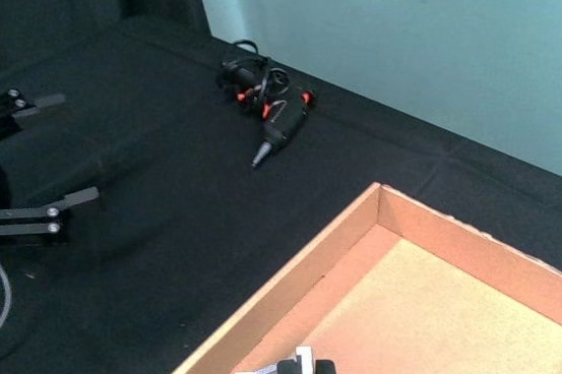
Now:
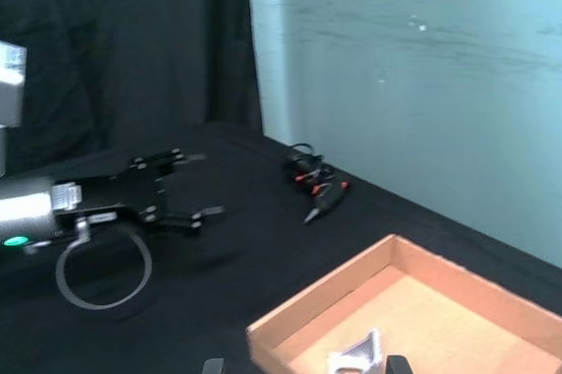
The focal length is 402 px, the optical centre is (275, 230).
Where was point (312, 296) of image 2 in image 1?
[257, 310]
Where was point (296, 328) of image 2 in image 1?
[239, 358]
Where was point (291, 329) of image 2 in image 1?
[230, 363]
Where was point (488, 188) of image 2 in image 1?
[500, 72]
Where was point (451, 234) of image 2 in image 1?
[463, 161]
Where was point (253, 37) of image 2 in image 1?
out of view
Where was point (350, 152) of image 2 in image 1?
[320, 38]
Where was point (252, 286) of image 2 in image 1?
[177, 282]
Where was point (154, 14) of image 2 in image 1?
out of view
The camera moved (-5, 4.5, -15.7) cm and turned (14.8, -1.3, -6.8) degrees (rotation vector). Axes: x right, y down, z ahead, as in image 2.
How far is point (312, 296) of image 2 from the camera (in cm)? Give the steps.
Same point in image 1: (257, 310)
Lens distortion: small
Corrected for the turn = (257, 310) rotated by (-14.8, 1.3, 6.8) degrees = (248, 424)
Parallax in y = 424 - 296 = 128 px
Pixels from centre = 424 - 230 = 194 px
Depth = (focal length * move down - pixels from centre * move ahead) / parallax = (402 * 4.5 - 194 * (-15.7)) / 128 = (1809 - (-3045.8)) / 128 = 4854.8 / 128 = 37.9 cm
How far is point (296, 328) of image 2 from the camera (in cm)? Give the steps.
Same point in image 1: (239, 358)
Lens distortion: small
Corrected for the turn = (239, 358) rotated by (-14.8, 1.3, 6.8) degrees = (221, 479)
Parallax in y = 479 - 328 = 151 px
Pixels from centre = 479 - 230 = 249 px
Depth = (focal length * move down - pixels from centre * move ahead) / parallax = (402 * 4.5 - 249 * (-15.7)) / 151 = (1809 - (-3909.3)) / 151 = 5718.3 / 151 = 37.9 cm
